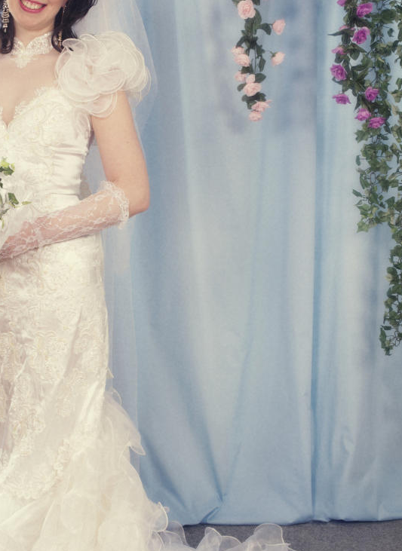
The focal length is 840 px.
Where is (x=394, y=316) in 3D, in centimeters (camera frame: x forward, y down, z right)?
(354, 17, 80)

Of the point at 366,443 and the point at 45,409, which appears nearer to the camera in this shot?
the point at 45,409

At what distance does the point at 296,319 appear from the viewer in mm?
3681

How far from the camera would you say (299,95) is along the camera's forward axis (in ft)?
11.9

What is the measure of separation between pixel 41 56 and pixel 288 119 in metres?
1.32

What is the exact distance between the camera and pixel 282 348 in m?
3.71

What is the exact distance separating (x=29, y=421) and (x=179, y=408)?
1241 millimetres

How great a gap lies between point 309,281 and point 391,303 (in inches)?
14.1

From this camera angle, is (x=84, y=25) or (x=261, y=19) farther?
(x=261, y=19)

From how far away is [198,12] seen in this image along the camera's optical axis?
3559 millimetres

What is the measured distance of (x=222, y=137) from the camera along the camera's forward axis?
3.62 meters

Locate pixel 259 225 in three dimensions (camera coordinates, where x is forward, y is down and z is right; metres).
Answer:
(3.68, -0.21, 0.25)

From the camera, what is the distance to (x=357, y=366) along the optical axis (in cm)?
372

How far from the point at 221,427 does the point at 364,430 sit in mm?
634

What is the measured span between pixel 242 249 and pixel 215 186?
0.29 meters

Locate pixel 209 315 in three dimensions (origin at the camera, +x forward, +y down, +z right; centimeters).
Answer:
(367, 18, 4)

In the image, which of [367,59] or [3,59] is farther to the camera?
[367,59]

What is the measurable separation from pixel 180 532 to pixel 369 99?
1.84 metres

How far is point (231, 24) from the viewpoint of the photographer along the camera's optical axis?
3582mm

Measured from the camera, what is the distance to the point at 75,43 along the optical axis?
8.47 ft

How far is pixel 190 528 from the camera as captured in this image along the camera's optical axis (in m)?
3.58
